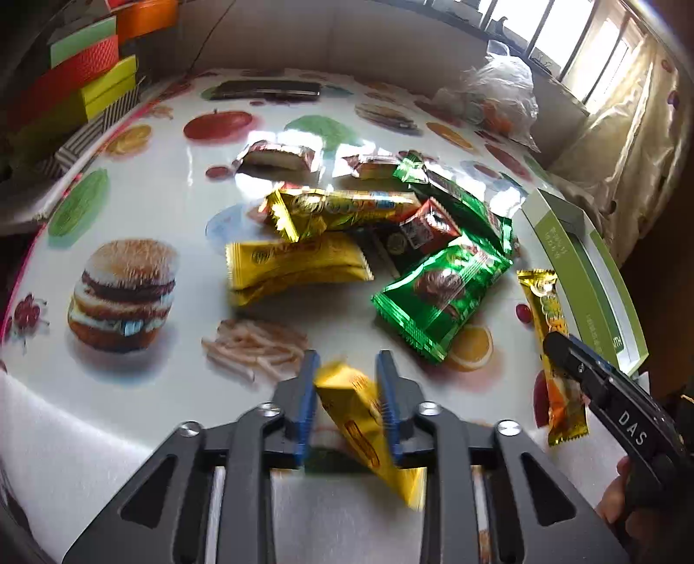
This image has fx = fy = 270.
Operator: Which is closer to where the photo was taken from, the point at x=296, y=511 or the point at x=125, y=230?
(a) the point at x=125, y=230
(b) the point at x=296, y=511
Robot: b
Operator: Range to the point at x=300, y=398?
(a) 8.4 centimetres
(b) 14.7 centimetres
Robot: a
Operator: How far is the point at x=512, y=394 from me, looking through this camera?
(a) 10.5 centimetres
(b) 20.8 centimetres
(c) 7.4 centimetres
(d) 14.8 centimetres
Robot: d
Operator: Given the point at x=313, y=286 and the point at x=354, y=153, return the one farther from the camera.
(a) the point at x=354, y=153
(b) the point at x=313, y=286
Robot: a
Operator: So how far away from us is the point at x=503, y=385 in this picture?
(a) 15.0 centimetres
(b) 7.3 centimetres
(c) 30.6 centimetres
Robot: a
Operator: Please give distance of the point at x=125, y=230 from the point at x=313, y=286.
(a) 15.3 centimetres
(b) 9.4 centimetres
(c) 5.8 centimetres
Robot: a
